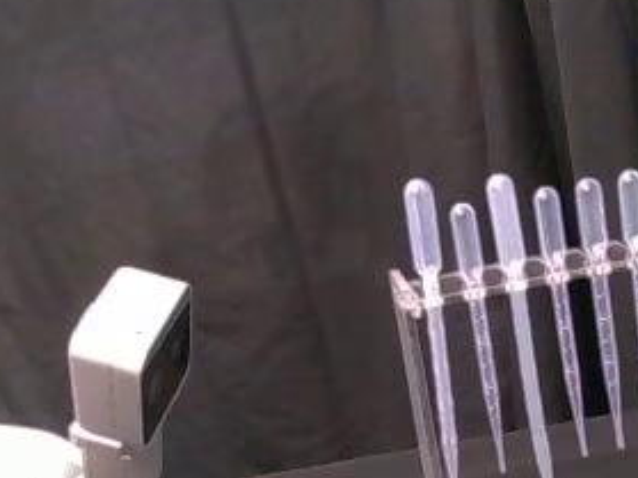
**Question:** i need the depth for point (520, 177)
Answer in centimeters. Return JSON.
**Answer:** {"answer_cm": 98.1}

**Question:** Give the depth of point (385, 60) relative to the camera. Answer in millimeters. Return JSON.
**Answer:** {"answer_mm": 1144}

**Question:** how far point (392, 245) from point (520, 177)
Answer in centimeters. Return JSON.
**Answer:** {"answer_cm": 25.3}

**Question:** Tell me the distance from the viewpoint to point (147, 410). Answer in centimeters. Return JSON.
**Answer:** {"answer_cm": 26.9}

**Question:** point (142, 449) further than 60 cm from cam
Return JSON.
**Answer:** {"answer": false}

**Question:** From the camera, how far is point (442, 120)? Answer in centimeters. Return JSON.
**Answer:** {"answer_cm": 109.1}

